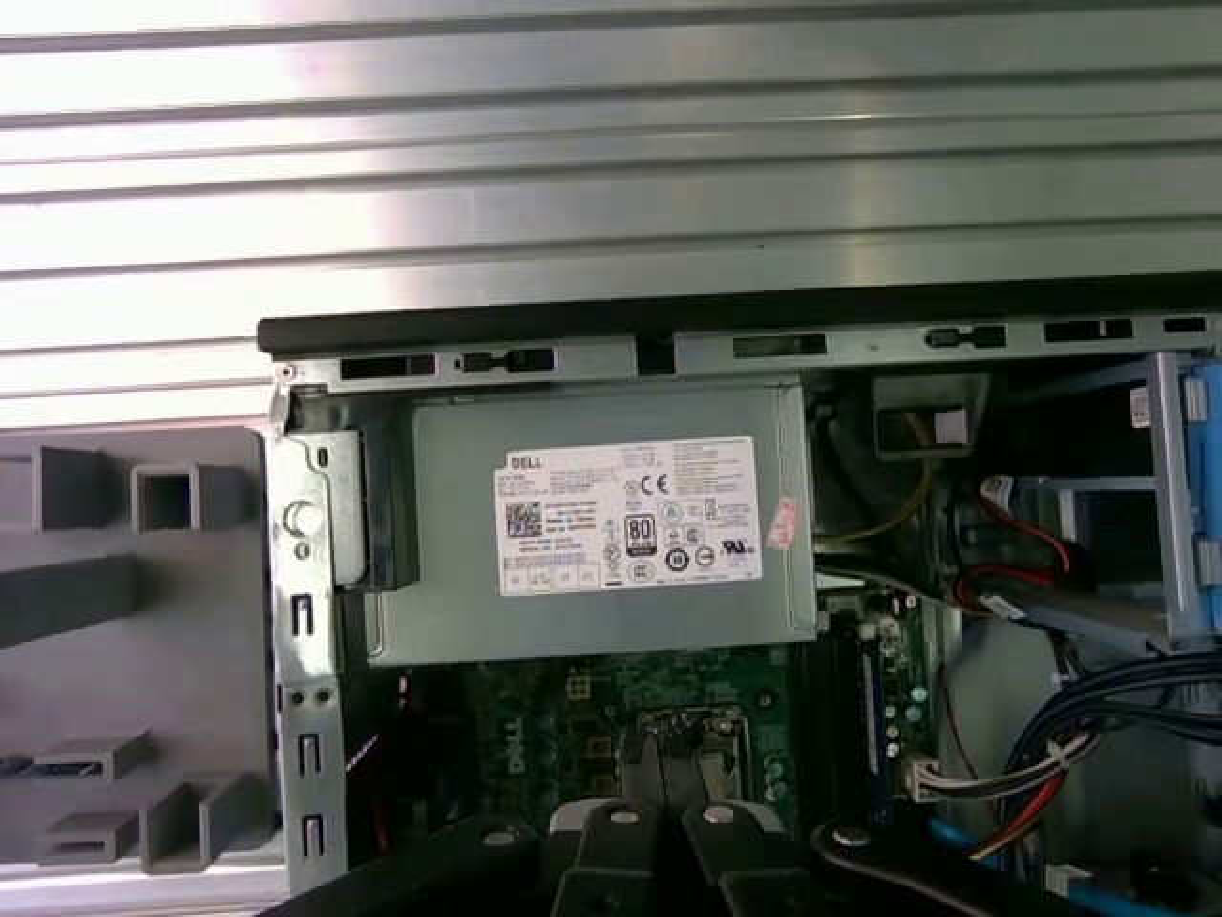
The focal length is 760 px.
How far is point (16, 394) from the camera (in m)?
0.376
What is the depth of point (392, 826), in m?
0.220
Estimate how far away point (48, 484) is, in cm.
33.4
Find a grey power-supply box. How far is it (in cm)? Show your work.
Position in the image: (596, 516)
Edge pixels: (416, 530), (807, 506)
Apparent size = sqrt((807 - 416)^2 + (530 - 506)^2) = 392 px
True size: about 11.6 cm
Depth = focal length * true size / apparent size = 760 * 11.6 / 392 = 22.5 cm
